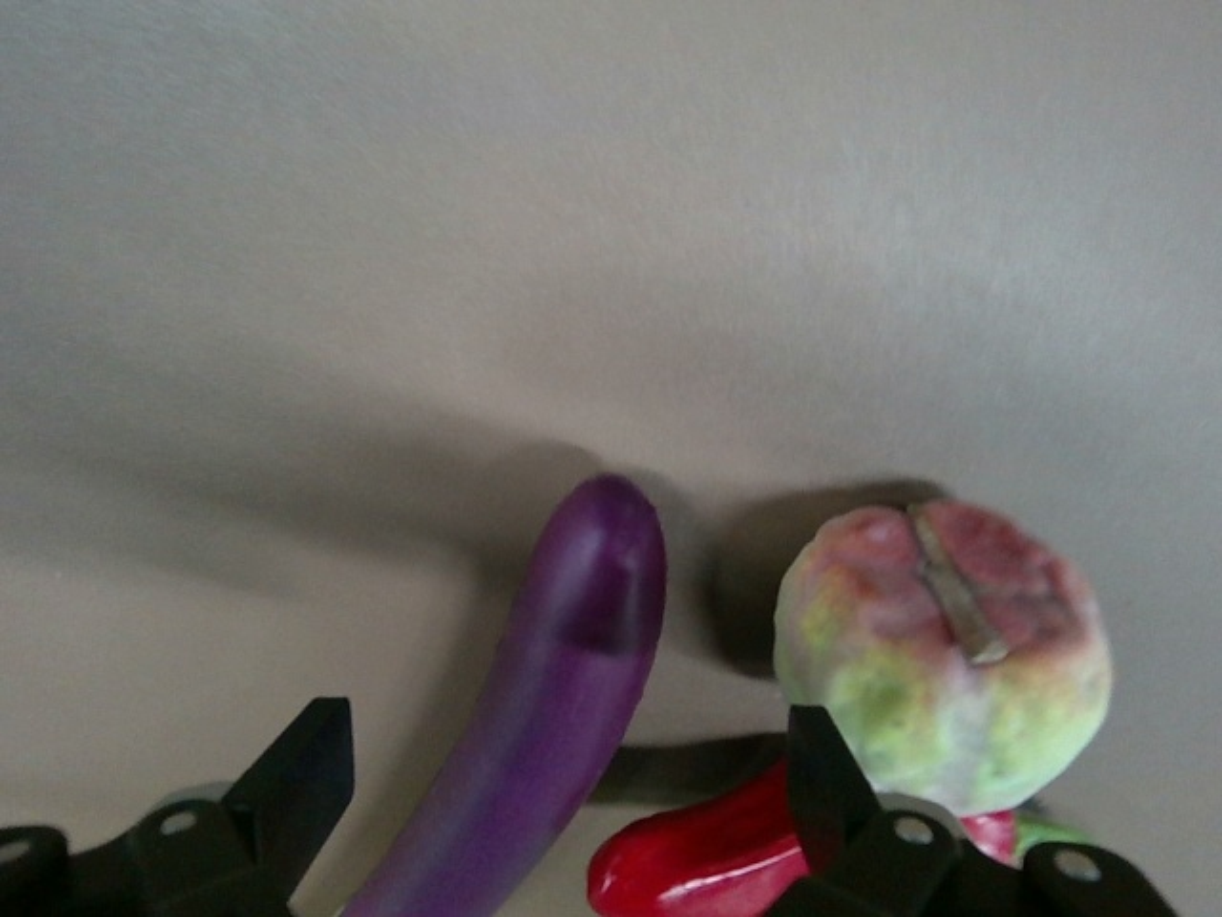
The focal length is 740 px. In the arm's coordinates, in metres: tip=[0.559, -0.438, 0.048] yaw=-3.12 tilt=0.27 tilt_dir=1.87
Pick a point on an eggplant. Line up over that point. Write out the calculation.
Eggplant: at (543, 709)
Spot straight below the gripper: (569, 713)
Offset right in the image ≈ -0.006 m
Offset up in the image ≈ 0.001 m
Image right, in the arm's axes = (cos(yaw), sin(yaw)) = (cos(-3.12), sin(-3.12)) = (-1.000, -0.022)
Image up, in the arm's axes = (-sin(yaw), cos(yaw)) = (0.022, -1.000)
Move = offset right · image right + offset up · image up = -0.006 · (-1.000, -0.022) + 0.001 · (0.022, -1.000) = (0.006, -0.001) m
Goal = tip + move = (0.559, -0.438) + (0.006, -0.001) = (0.565, -0.439) m
Length of the move = √(0.006² + (-0.001)²) = 0.006 m
Lined up before moving (within 0.02 m)? 0.006 < 0.02, so yes
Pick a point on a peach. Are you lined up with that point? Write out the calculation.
Peach: at (948, 661)
Spot straight below the gripper: (569, 713)
Offset right in the image ≈ 0.081 m
Offset up in the image ≈ 0.021 m
Image right, in the arm's axes = (cos(yaw), sin(yaw)) = (cos(-3.12), sin(-3.12)) = (-1.000, -0.022)
Image up, in the arm's axes = (-sin(yaw), cos(yaw)) = (0.022, -1.000)
Move = offset right · image right + offset up · image up = 0.081 · (-1.000, -0.022) + 0.021 · (0.022, -1.000) = (-0.081, -0.023) m
Goal = tip + move = (0.559, -0.438) + (-0.081, -0.023) = (0.478, -0.461) m
Length of the move = √((-0.081)² + (-0.023)²) = 0.084 m
Lined up (within 0.02 m)? 0.084 ≥ 0.02, so no
